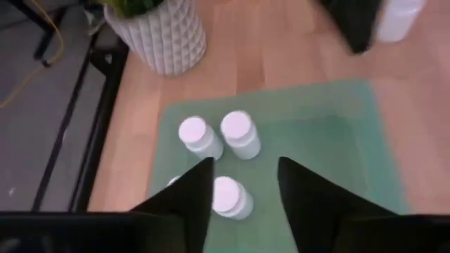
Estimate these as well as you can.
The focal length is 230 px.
### The bottle near [238, 128] is how far from the camera, in inches? A rough figure will do. Reply in plain English.
The estimated depth of the bottle near [238, 128] from the camera is 10 in.

### In this image, is the bottle near [238, 128] narrower than 1 in? (Y/N)
N.

